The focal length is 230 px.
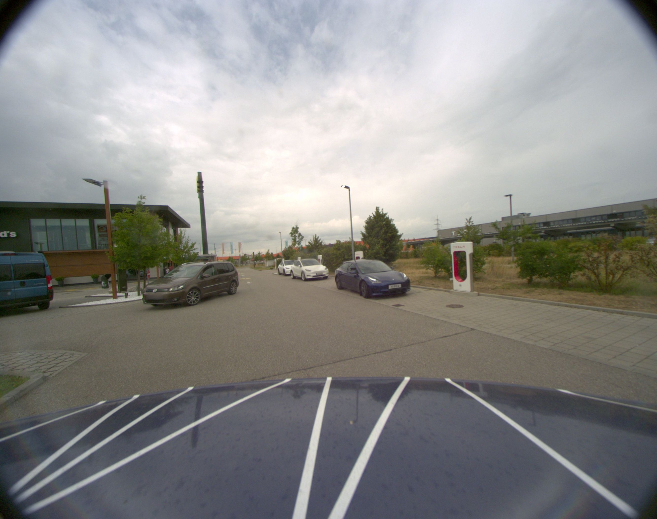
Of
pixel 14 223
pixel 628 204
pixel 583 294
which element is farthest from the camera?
pixel 628 204

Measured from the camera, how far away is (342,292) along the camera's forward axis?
11178mm

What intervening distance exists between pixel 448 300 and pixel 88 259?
1504 inches

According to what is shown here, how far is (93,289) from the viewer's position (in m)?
23.5

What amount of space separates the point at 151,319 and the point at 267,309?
3653 mm

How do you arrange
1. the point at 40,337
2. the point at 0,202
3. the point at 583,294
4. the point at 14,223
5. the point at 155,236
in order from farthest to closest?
1. the point at 14,223
2. the point at 0,202
3. the point at 155,236
4. the point at 583,294
5. the point at 40,337

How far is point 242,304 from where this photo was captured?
30.5 feet

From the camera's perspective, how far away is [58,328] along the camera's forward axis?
6.95m

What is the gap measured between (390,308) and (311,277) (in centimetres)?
966

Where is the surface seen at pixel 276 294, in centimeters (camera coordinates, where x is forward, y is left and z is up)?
(1142, 263, -162)

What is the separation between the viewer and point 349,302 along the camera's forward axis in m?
8.65

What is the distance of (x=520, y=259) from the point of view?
8.05 meters

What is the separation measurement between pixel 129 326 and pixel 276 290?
7066 millimetres

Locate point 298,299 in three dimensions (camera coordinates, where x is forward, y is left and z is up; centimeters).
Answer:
(996, 135, -161)

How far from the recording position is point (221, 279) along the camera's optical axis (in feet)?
34.0

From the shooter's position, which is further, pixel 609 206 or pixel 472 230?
pixel 609 206

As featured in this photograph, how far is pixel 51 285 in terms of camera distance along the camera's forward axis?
9961 millimetres

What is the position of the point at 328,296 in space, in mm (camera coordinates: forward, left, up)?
(10338, 50, -1520)

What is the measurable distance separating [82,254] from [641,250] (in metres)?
42.5

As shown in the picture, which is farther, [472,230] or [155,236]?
[472,230]

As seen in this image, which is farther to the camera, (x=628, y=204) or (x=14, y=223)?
(x=628, y=204)

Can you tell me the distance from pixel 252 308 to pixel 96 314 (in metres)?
6.08

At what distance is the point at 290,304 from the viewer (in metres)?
8.75
